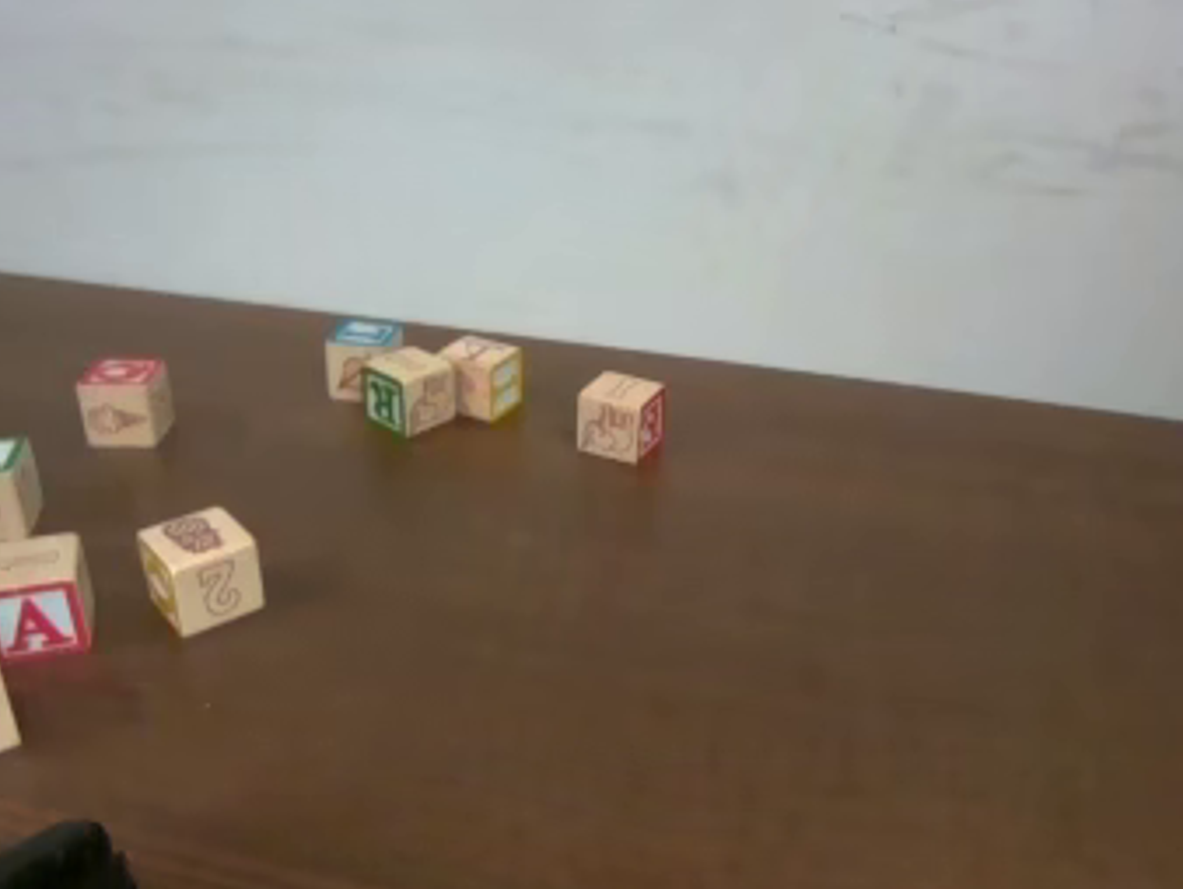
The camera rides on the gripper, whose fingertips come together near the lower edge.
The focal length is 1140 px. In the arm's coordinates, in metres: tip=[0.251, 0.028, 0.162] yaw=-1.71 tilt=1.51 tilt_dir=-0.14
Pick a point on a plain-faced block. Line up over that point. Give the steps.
Plain-faced block: pixel (201, 565)
Where the gripper would land: below the picture
Gap right in the picture ≈ -0.152 m
Gap up in the picture ≈ 0.255 m
Picture right, in the arm's axes = (cos(yaw), sin(yaw)) = (cos(-1.71), sin(-1.71)) = (-0.139, -0.990)
Picture up, in the arm's axes = (-sin(yaw), cos(yaw)) = (0.990, -0.139)
Move = gap right * picture right + gap up * picture up = -0.152 * (-0.139, -0.990) + 0.255 * (0.990, -0.139) = (0.274, 0.115) m
New position = tip + move = (0.251, 0.028) + (0.274, 0.115) = (0.525, 0.143) m
Length of the move = sqrt(0.274^2 + 0.115^2) = 0.297 m
Lined up already (within 0.02 m)? 0.297 >= 0.02, so no
